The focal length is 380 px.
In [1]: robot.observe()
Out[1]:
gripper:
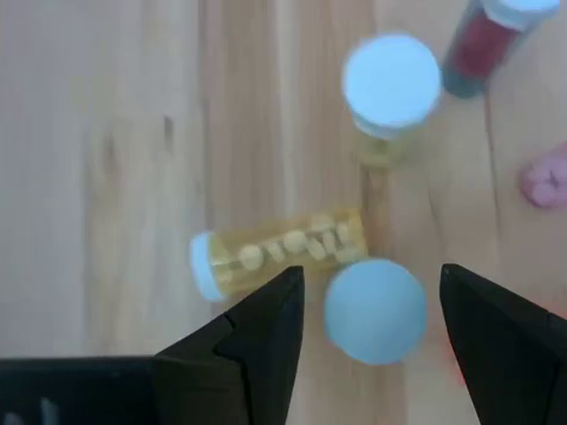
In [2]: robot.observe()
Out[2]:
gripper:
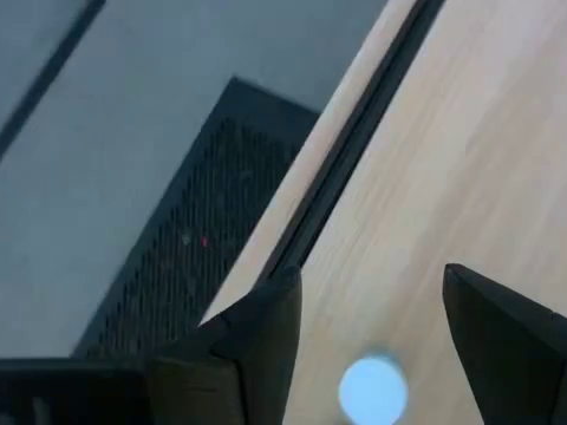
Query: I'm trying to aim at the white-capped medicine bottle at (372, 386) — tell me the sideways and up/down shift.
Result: right 5 mm and down 65 mm
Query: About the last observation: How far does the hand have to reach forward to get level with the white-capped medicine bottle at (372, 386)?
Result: 28 mm
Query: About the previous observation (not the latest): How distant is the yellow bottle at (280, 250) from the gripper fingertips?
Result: 60 mm
